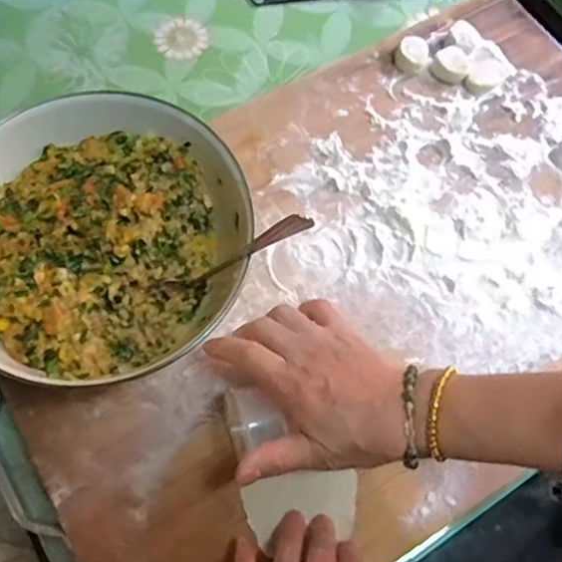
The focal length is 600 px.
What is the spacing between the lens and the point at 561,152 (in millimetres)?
520

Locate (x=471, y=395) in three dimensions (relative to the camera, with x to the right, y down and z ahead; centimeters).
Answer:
(10.4, 6.2, 33.4)

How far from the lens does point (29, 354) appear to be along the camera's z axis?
0.355 meters

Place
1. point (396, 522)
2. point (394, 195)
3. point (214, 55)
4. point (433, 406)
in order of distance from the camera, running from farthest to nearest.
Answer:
point (214, 55)
point (394, 195)
point (396, 522)
point (433, 406)

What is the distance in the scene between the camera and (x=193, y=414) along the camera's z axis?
412mm

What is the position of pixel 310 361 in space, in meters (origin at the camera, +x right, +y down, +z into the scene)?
(0.018, 0.049, 0.370)

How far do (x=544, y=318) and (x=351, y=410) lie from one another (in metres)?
0.196

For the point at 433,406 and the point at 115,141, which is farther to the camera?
the point at 115,141

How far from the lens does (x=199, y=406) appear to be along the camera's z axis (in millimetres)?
415

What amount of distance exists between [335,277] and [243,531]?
19.2 centimetres

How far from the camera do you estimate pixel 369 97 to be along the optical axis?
0.531m

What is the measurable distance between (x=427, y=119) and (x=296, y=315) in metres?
0.236

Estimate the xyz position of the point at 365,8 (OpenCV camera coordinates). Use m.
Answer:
(0.081, -0.264, 0.585)

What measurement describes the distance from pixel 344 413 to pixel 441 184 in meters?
0.232

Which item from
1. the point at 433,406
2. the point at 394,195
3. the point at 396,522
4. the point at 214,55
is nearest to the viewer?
the point at 433,406

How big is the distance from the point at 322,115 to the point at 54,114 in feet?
0.730

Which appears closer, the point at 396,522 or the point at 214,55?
the point at 396,522

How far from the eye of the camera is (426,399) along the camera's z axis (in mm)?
352

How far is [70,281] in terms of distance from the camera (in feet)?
1.228

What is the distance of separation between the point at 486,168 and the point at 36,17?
431 mm

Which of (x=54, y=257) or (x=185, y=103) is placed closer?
(x=54, y=257)

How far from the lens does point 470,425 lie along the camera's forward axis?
12.95 inches

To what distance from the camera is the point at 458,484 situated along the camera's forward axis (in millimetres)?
413
